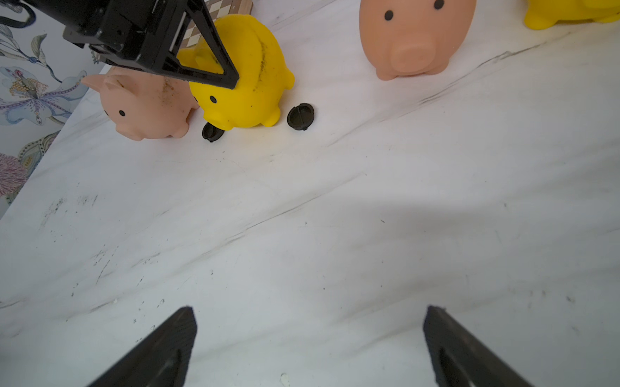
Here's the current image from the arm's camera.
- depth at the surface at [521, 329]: 16.0 cm
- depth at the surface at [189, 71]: 18.7 cm
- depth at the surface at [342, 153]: 25.7 cm
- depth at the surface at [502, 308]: 16.7 cm
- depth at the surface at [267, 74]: 25.0 cm
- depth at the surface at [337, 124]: 27.5 cm
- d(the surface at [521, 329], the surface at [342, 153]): 19.0 cm
